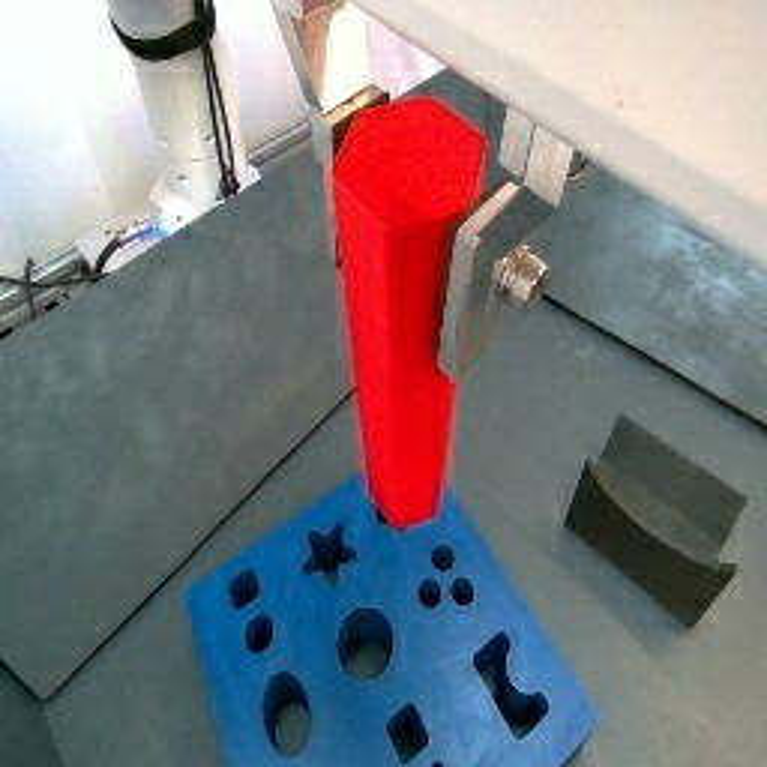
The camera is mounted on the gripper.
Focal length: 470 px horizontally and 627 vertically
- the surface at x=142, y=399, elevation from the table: 9.9 cm
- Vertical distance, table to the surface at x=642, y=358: 0.0 cm
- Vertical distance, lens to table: 40.2 cm
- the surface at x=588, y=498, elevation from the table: 4.3 cm
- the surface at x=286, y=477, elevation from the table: 0.0 cm
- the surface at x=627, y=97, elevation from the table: 37.4 cm
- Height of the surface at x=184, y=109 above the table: 20.3 cm
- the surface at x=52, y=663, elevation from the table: 2.0 cm
